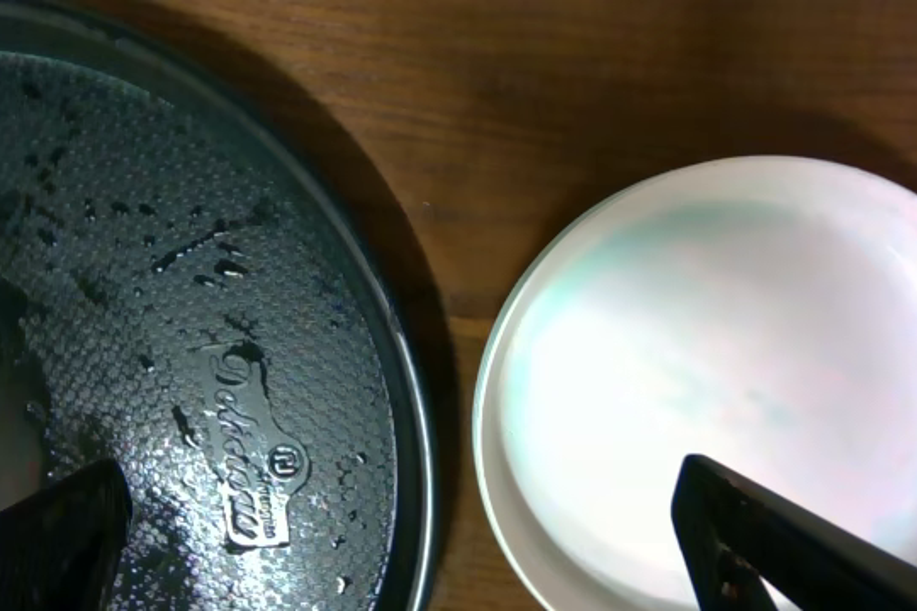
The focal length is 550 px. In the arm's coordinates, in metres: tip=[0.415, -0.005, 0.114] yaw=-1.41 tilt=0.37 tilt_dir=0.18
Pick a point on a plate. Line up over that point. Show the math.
Plate: at (714, 330)
Going straight down, the gripper lands at: (394, 379)
Error right in the picture ≈ 0.119 m
Error up in the picture ≈ 0.019 m
Picture right, in the arm's axes = (cos(yaw), sin(yaw)) = (cos(-1.41), sin(-1.41)) = (0.160, -0.987)
Picture up, in the arm's axes = (-sin(yaw), cos(yaw)) = (0.987, 0.160)
Move = error right · picture right + error up · picture up = 0.119 · (0.160, -0.987) + 0.019 · (0.987, 0.160) = (0.038, -0.114) m
Goal = tip + move = (0.415, -0.005) + (0.038, -0.114) = (0.453, -0.119) m
Length of the move = √(0.038² + (-0.114)²) = 0.120 m
Lined up before the move (within 0.02 m)? 0.120 ≥ 0.02, so no
